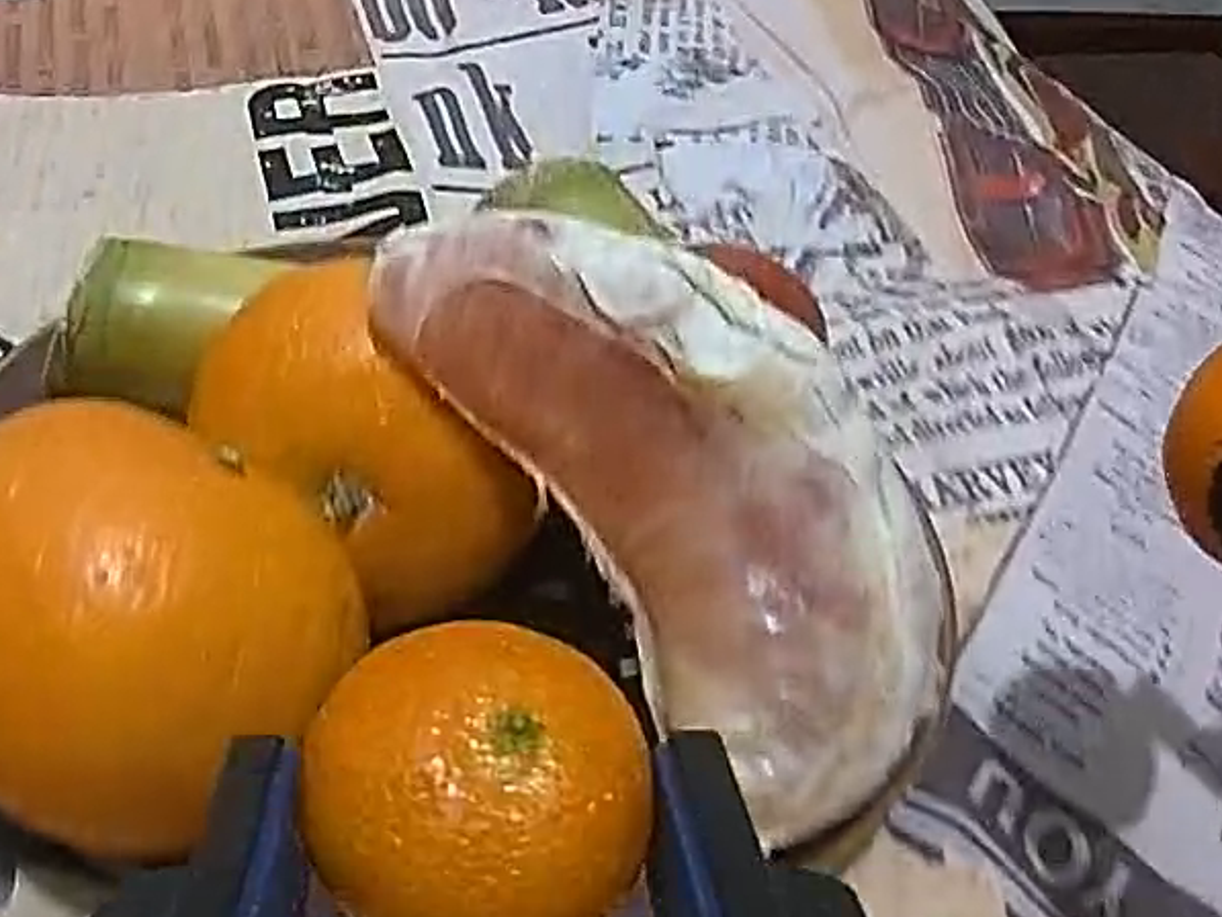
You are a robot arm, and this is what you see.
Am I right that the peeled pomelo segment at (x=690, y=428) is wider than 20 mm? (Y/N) Y
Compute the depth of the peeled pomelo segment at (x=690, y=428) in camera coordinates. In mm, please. The peeled pomelo segment at (x=690, y=428) sits about 175 mm away.
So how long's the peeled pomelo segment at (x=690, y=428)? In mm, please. It comes to about 96 mm.
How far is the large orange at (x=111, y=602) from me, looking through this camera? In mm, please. 145 mm or so.
